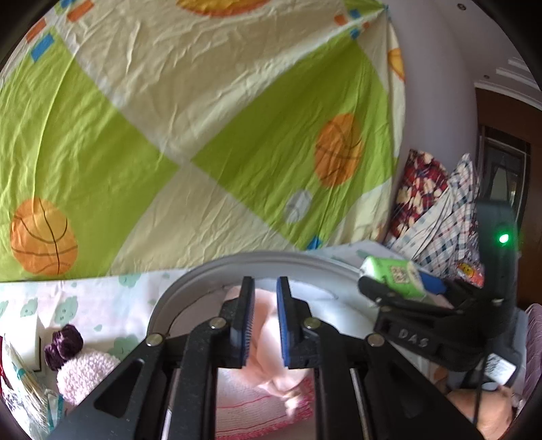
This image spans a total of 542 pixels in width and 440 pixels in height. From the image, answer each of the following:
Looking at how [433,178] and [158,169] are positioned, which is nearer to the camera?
[158,169]

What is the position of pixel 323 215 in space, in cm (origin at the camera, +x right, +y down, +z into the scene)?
(12.6, -3.4, 43.3)

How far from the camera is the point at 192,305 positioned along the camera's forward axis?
9.23 inches

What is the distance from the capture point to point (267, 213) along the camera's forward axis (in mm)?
372

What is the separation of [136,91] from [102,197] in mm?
144

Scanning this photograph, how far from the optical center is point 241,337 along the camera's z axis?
0.076m

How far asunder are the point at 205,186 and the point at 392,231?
0.610 meters

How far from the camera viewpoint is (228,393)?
0.396 feet

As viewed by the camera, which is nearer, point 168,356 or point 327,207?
point 168,356

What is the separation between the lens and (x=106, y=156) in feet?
0.616

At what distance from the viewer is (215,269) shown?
0.254m

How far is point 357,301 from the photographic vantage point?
25.8 centimetres

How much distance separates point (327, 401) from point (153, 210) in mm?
301

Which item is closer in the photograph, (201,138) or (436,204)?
(201,138)

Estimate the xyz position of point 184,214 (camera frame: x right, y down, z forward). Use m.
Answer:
(-0.124, -0.027, 0.302)

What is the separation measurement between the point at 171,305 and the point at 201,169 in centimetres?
18.8

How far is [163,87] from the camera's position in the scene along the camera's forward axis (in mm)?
187

